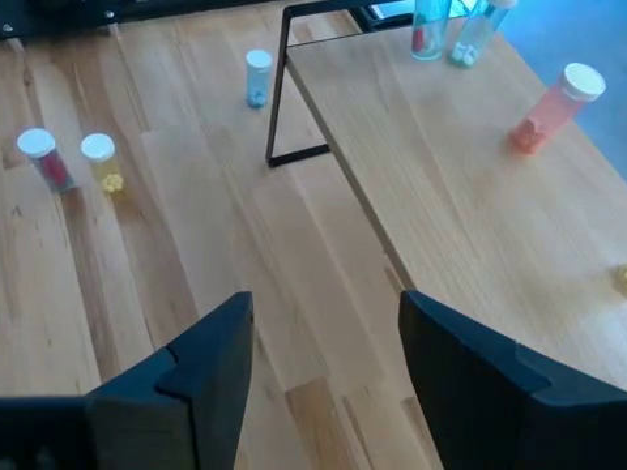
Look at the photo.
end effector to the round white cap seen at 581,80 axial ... 17.9 cm.
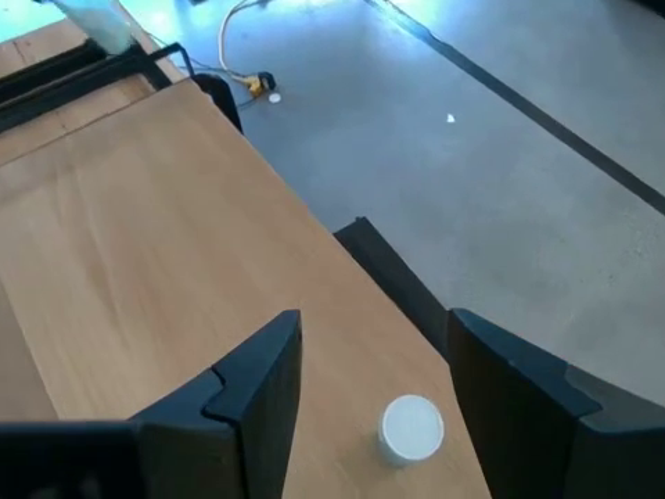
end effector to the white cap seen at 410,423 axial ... 5.7 cm.
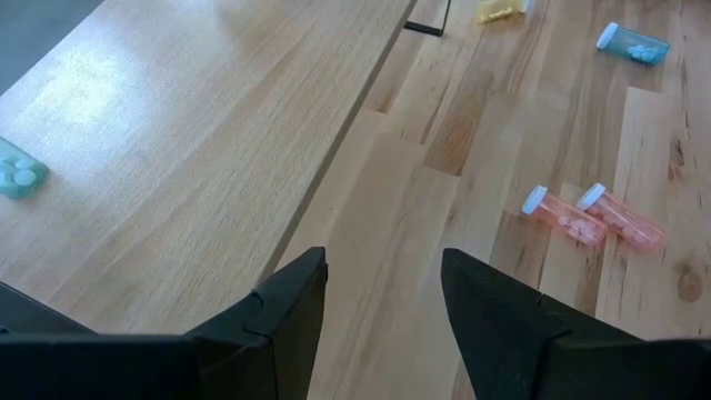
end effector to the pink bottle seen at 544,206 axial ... 20.2 cm.
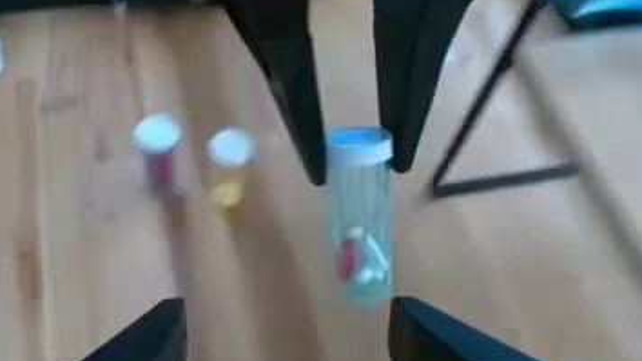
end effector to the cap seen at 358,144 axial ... 8.8 cm.
